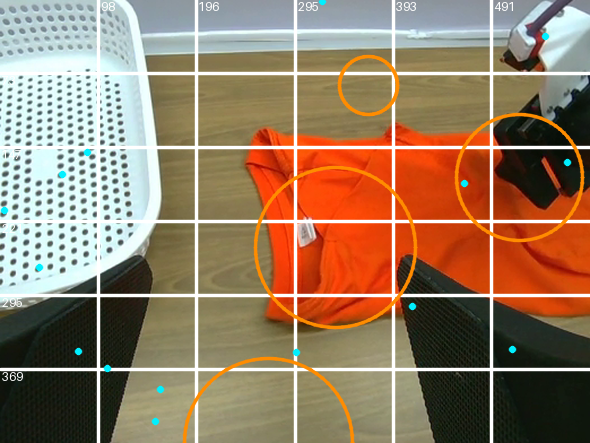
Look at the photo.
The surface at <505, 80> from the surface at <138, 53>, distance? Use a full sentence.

A string stretched from the surface at <505, 80> to the surface at <138, 53> would measure 0.481 m.

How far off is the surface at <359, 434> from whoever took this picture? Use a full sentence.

Seen from the camera, the surface at <359, 434> lies at a depth of 0.371 m.

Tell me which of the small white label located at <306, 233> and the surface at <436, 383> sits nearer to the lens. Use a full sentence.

Between the small white label located at <306, 233> and the surface at <436, 383>, the one more in the foreground is the surface at <436, 383>.

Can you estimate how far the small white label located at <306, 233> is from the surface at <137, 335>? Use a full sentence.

Measured point to point, the surface at <137, 335> and the small white label located at <306, 233> are 0.311 m apart.

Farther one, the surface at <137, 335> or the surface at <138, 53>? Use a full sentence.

Seen from the camera, of the surface at <137, 335> and the surface at <138, 53> the further one is the surface at <138, 53>.

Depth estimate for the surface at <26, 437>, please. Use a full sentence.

Measured from the camera, the surface at <26, 437> is 0.082 m away.

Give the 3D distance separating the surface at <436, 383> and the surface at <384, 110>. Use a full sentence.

The surface at <436, 383> and the surface at <384, 110> are 0.480 m apart.

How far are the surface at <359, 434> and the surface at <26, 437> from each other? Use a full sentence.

The surface at <359, 434> and the surface at <26, 437> sit about 0.337 m from each other.

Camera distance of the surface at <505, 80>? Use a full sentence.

The distance between the lens and the surface at <505, 80> is 0.605 m.

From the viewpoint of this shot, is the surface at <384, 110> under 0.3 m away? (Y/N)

N

